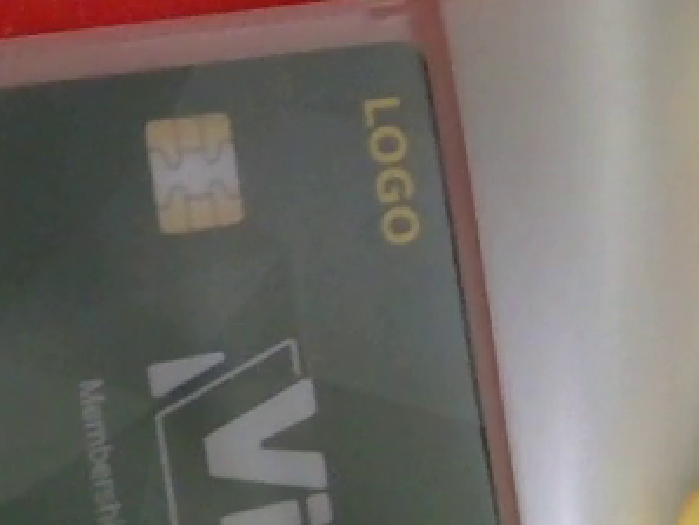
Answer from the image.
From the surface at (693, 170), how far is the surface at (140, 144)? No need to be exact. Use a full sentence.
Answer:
From the surface at (693, 170) to the surface at (140, 144) it is 6 cm.
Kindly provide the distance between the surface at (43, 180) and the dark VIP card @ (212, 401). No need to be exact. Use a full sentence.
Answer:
Measured point to point, the surface at (43, 180) and the dark VIP card @ (212, 401) are 3 cm apart.
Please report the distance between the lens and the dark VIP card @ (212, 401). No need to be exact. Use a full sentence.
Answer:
The dark VIP card @ (212, 401) appears at a camera distance of 9 cm.
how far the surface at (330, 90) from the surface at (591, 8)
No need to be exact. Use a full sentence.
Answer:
A straight line from the surface at (330, 90) to the surface at (591, 8) would be 3 cm long.
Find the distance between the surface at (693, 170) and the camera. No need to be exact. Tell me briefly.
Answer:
The surface at (693, 170) is at a depth of 10 cm.
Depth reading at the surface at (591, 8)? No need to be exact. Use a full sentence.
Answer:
From the viewpoint of this photo, the surface at (591, 8) is 9 cm away.
